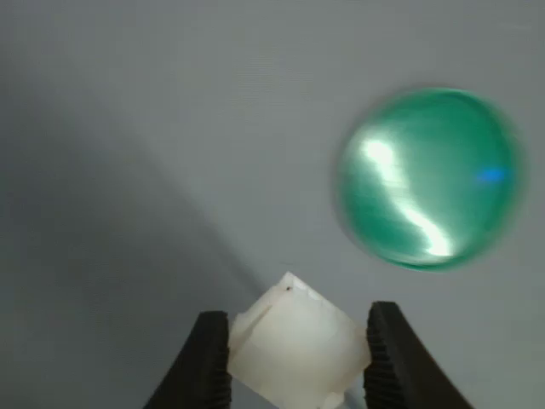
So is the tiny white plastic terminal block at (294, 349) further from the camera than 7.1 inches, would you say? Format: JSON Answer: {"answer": false}
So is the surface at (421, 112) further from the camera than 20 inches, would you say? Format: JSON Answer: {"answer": false}
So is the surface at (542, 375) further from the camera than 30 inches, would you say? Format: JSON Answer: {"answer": false}
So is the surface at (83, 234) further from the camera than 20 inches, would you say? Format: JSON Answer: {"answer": false}
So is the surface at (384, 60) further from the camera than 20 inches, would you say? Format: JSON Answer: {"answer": false}
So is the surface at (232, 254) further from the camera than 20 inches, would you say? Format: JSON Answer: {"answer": false}
